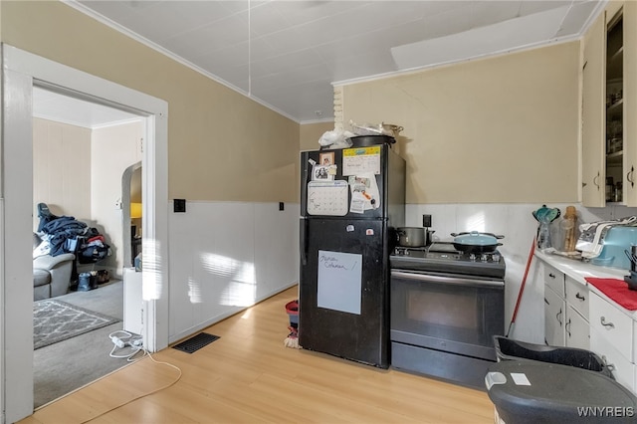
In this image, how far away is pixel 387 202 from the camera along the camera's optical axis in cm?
217

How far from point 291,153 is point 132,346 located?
2995 millimetres

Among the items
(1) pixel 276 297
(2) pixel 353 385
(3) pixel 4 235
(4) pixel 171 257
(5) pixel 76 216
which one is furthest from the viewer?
(5) pixel 76 216

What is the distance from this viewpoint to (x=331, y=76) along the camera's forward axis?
2.98 m

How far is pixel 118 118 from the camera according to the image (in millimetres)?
4613

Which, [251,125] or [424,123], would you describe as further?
[251,125]

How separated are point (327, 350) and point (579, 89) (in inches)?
112

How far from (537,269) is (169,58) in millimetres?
3583

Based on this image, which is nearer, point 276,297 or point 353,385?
point 353,385

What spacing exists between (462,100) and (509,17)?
0.66 m

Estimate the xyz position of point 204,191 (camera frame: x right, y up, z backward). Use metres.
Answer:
(-1.13, 0.20, -2.90)

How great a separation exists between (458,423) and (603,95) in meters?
2.22

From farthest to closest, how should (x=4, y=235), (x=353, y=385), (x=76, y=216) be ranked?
(x=76, y=216) → (x=353, y=385) → (x=4, y=235)

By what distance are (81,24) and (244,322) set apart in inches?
110

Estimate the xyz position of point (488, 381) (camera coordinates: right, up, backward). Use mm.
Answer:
(702, -702, -1211)

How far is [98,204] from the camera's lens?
4973 millimetres

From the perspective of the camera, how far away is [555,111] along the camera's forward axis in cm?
234

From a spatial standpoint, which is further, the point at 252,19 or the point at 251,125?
the point at 251,125

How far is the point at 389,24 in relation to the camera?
7.04 ft

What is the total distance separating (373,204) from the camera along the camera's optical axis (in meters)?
2.17

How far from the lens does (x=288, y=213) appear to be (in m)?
4.31

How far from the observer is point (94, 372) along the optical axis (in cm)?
215

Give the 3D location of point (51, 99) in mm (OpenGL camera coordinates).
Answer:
(-3370, 1425, -3689)
